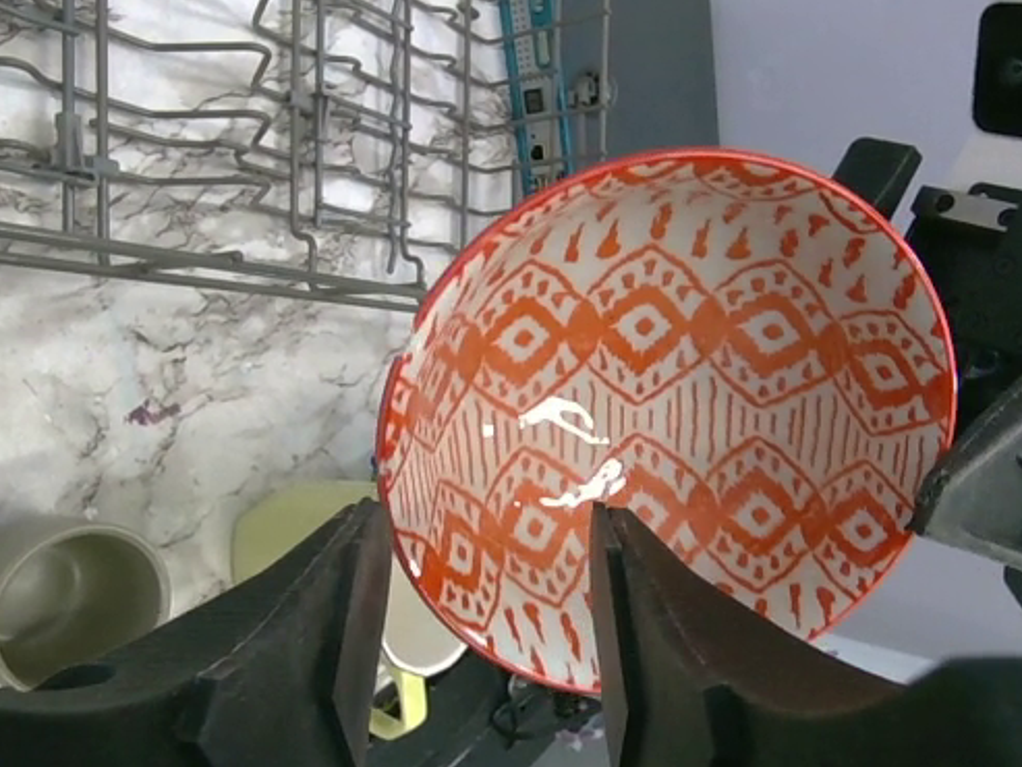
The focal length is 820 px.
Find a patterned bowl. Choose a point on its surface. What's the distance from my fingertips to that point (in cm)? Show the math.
Where the fingertips would meet: at (488, 523), depth ≈ 14.9 cm
Patterned bowl: at (691, 338), depth ≈ 19.6 cm
Ahead = object depth - fingertip depth = 19.6 - 14.9 = 4.7 cm
Right of the fingertips ≈ 4.7 cm
Down from the fingertips ≈ -3.8 cm
Straight-line distance = √(ahead² + right² + down²) = √(4.7² + 4.7² + (-3.8)²) = 7.7 cm
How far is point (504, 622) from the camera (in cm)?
18.0
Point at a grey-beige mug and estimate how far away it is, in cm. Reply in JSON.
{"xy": [46, 595], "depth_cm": 32.4}
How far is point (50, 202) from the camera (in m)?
0.32
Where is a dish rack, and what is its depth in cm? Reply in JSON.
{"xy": [208, 100], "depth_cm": 37.9}
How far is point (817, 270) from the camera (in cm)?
17.7
